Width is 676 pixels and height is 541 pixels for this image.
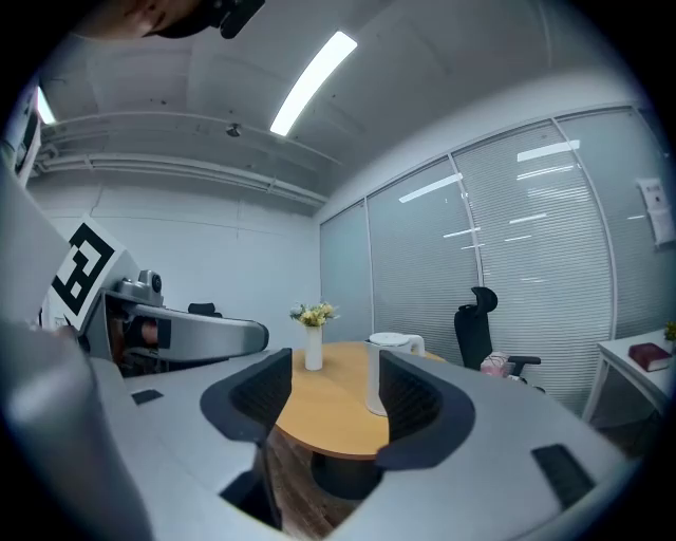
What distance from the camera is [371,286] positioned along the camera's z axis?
1.813 metres

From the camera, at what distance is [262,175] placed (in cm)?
190.6

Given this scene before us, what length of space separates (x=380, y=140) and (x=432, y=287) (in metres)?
2.016

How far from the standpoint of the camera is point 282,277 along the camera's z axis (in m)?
2.396

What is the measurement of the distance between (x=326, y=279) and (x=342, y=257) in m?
0.485

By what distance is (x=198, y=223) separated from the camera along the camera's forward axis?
71.07 inches

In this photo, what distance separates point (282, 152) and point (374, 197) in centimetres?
170.0

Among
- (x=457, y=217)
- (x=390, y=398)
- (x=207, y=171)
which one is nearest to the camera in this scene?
(x=390, y=398)

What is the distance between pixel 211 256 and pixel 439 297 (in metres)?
2.728

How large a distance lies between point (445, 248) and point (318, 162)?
263.2 cm

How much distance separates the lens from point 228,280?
196.7 centimetres

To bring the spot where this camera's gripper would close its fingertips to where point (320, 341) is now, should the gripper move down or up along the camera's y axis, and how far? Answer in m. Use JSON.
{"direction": "down", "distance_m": 0.315}

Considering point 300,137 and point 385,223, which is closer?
point 385,223

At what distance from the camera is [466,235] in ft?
3.500

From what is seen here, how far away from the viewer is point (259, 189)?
6.814ft

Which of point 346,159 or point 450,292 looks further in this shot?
point 346,159

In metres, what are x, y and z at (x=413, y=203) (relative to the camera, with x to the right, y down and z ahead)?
(0.778, -0.684, 1.453)

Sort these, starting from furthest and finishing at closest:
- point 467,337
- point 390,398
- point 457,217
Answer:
point 457,217
point 467,337
point 390,398

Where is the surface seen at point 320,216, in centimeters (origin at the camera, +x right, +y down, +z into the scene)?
(-28.5, -98.2, 275.8)

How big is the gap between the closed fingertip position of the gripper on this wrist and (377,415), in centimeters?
50.9

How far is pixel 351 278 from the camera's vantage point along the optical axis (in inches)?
82.19

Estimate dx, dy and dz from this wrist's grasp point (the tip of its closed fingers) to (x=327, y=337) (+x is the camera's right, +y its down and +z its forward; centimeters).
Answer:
(-12.6, 98.4, 226.8)

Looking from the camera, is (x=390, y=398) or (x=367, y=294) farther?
(x=367, y=294)

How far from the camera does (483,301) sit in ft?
2.210

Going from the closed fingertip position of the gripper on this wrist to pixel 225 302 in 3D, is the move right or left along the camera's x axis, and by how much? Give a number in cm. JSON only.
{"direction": "left", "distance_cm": 150.4}

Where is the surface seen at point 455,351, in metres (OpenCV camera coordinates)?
(0.977, 0.659, 1.048)

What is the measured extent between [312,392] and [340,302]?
1.679m
